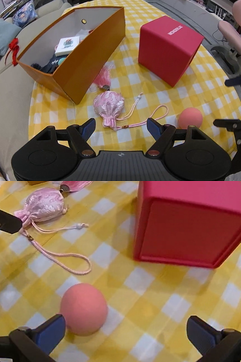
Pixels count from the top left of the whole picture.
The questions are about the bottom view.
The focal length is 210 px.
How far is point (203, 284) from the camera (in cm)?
25.4
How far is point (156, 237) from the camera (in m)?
0.23
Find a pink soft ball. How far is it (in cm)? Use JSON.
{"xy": [84, 308], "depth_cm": 19.1}
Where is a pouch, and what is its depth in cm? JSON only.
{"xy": [45, 206], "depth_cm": 27.0}
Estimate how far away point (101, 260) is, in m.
0.26
